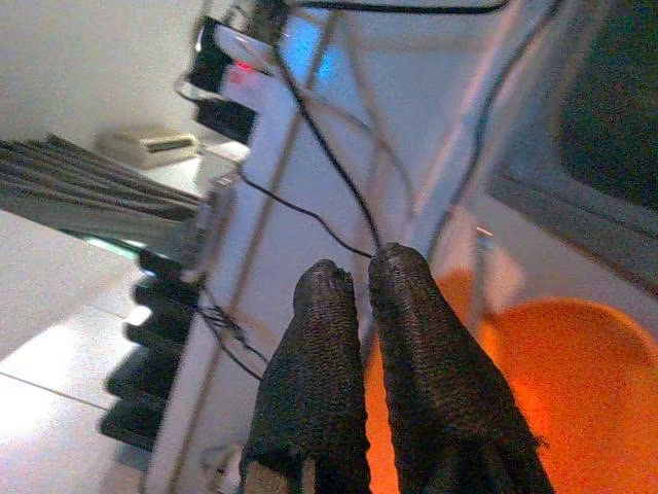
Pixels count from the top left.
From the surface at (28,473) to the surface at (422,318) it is 34.6 inches.
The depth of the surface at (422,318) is 2.8 inches.
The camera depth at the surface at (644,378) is 6.3 inches.
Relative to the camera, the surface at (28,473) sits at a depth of 26.9 inches.
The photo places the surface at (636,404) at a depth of 6.4 inches.
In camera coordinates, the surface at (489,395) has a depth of 2.4 inches.
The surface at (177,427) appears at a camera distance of 23.5 inches.
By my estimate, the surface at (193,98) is 20.5 inches from the camera.
